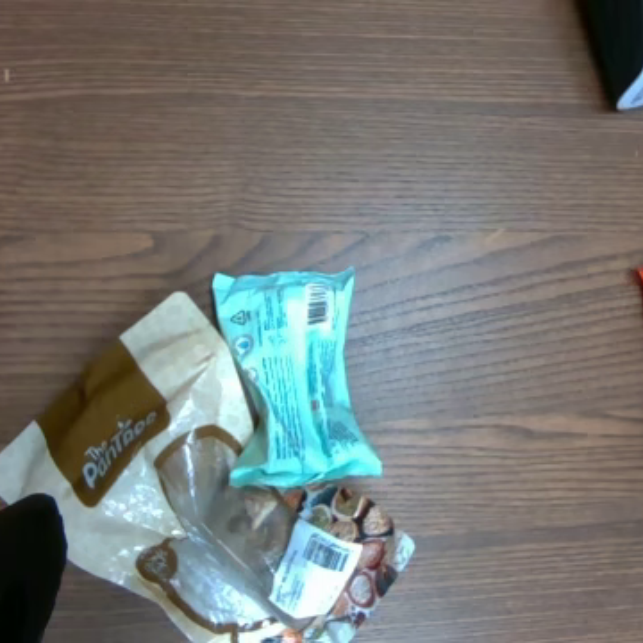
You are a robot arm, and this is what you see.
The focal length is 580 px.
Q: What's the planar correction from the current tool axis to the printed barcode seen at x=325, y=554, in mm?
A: 19 left / 175 down
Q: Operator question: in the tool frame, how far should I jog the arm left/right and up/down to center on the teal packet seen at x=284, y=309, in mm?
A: 45 left / 69 down
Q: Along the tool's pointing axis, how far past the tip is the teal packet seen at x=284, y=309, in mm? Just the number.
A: 235
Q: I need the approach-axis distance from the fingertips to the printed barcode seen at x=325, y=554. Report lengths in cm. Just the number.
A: 15.3
